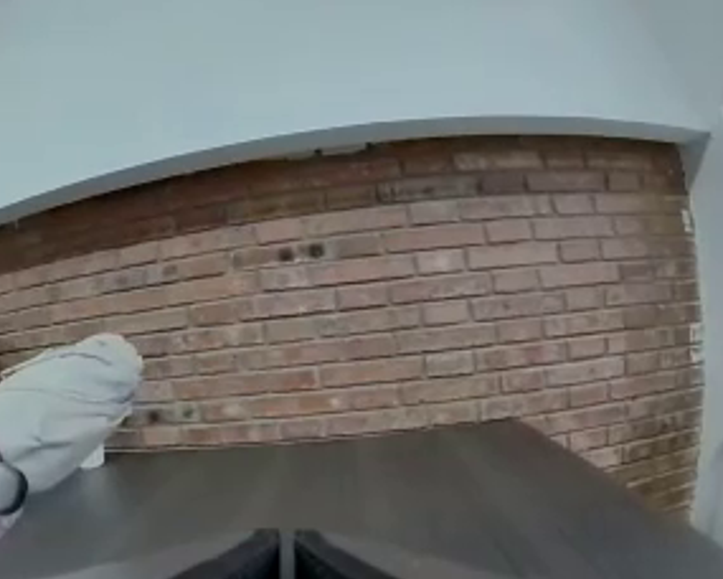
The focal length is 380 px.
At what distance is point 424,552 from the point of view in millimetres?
408

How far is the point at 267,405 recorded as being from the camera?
877mm

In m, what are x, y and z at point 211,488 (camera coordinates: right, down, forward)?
(-0.272, 0.372, 0.616)

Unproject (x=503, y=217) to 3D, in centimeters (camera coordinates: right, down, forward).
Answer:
(35.2, -18.1, 95.6)

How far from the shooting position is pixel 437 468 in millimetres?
664

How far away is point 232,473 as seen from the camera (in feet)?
2.25

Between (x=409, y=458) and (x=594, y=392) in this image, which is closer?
(x=409, y=458)

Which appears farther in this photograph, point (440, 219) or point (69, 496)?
point (440, 219)

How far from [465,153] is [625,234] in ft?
1.59

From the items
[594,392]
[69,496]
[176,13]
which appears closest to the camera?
[69,496]

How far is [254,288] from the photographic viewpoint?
0.90m

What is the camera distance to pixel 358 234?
924mm

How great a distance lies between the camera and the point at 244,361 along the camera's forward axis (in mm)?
881

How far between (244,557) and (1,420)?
17.7 centimetres

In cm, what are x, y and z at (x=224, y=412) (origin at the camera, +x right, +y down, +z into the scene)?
(-33.3, 30.2, 86.7)

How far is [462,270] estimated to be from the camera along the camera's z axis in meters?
0.94

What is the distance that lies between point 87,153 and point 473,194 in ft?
3.06

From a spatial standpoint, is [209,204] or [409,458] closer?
[409,458]

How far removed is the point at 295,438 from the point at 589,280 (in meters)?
0.85

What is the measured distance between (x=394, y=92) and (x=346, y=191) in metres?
0.25

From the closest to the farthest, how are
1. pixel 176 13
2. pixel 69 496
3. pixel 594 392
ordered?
pixel 69 496 < pixel 176 13 < pixel 594 392

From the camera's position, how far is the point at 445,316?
926 mm

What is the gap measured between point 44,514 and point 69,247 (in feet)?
2.32
